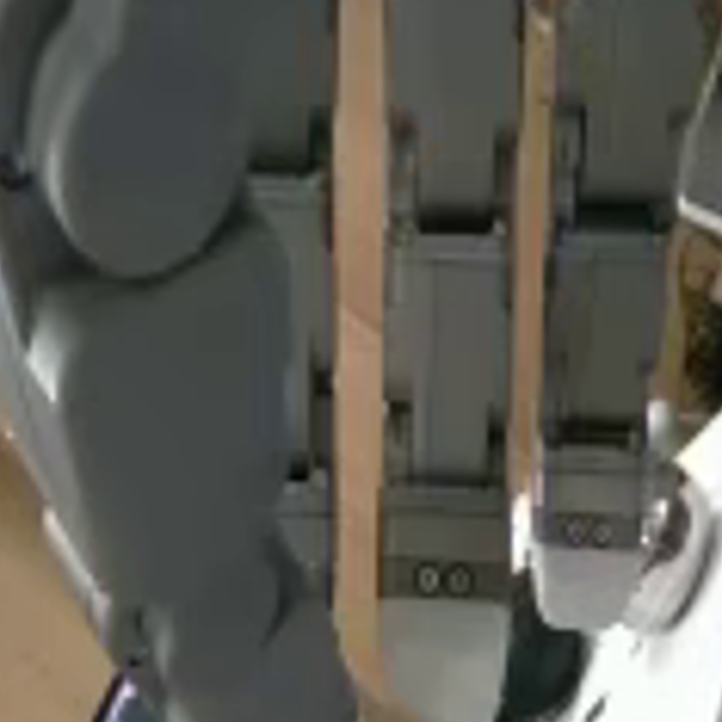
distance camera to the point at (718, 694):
52.2 centimeters
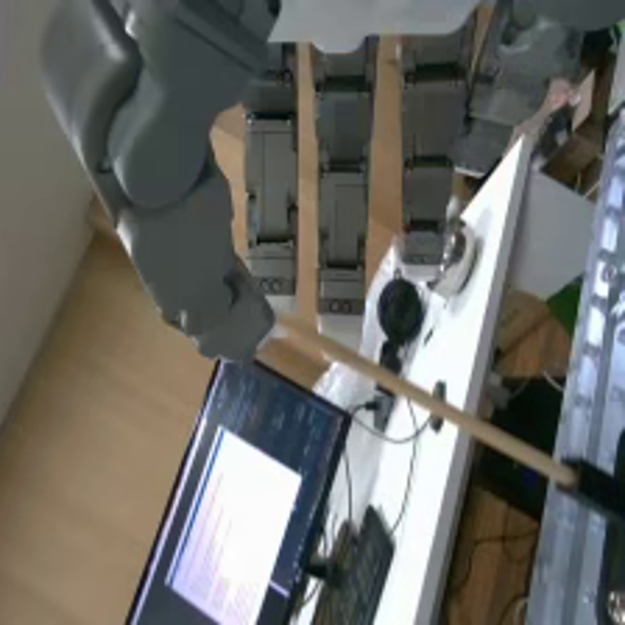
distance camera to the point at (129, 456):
235.7 centimeters
